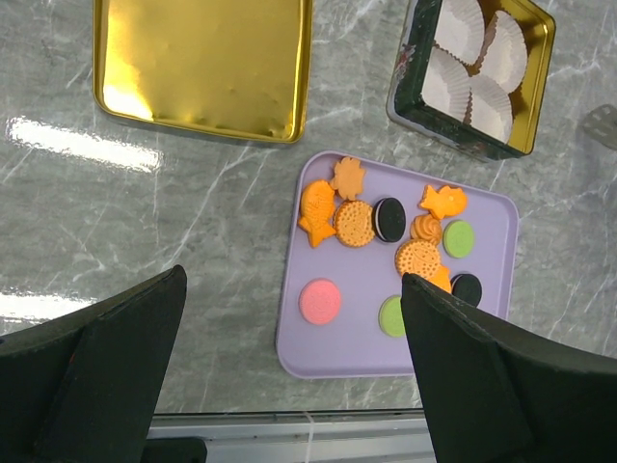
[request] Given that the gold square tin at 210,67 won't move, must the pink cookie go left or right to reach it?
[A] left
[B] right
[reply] A
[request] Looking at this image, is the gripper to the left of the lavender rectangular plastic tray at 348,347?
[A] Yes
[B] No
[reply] A
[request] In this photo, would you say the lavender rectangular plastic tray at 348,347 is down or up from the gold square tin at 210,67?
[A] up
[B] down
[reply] B
